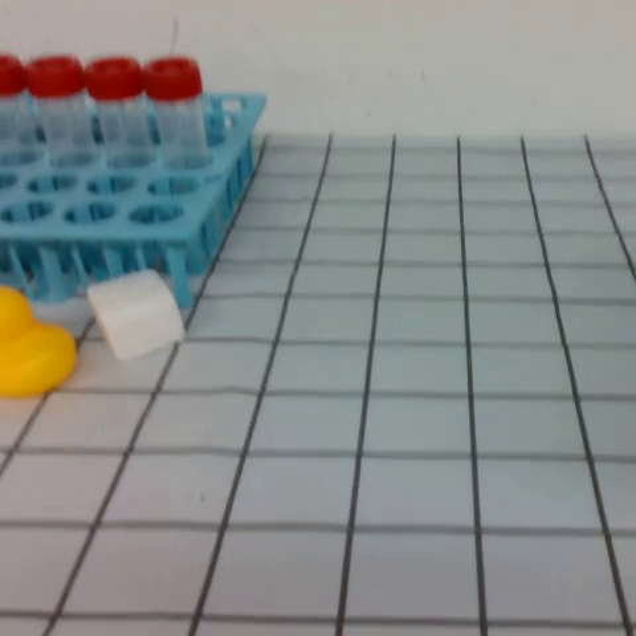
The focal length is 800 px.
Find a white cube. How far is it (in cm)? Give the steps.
Position in the image: (134, 305)
Endpoints: (122, 276), (151, 350)
Span in pixels = sqrt((151 - 122)^2 + (350 - 276)^2) = 79 px
Real span: about 3.7 cm
Depth = focal length * real span / span in pixels = 800 * 3.7 / 79 = 37.5 cm
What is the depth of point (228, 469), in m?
0.320
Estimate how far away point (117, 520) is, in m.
0.298
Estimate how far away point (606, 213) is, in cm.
50.0
